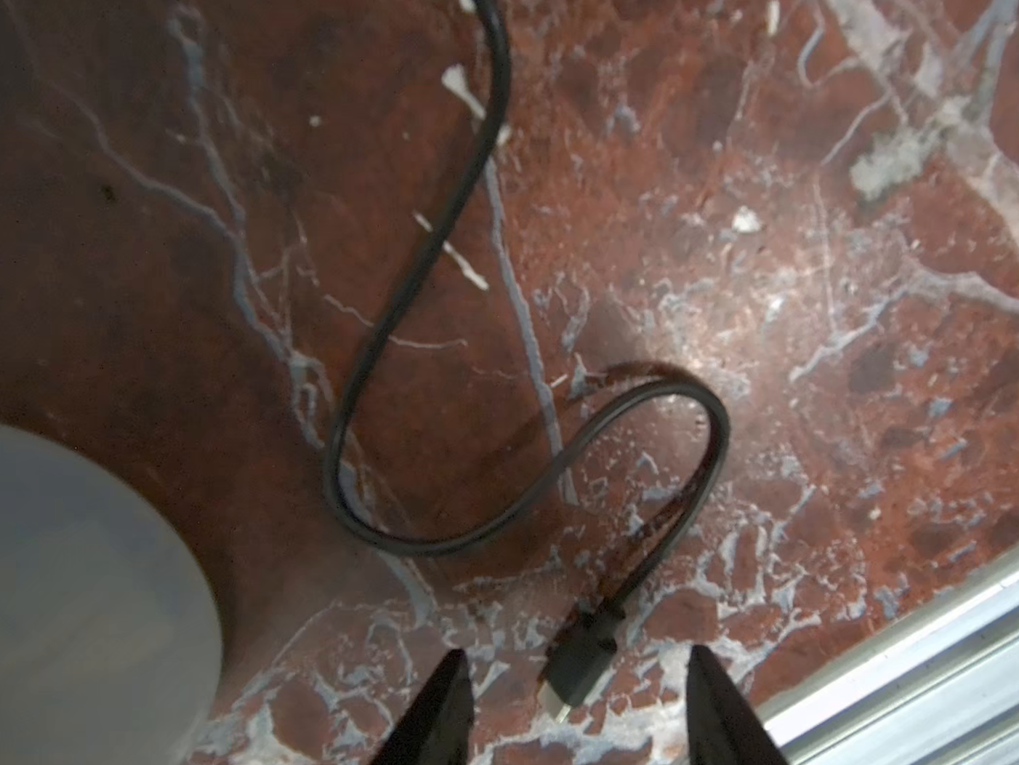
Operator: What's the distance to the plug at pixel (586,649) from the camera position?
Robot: 10.4 centimetres.
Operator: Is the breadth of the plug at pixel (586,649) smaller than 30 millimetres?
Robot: Yes.
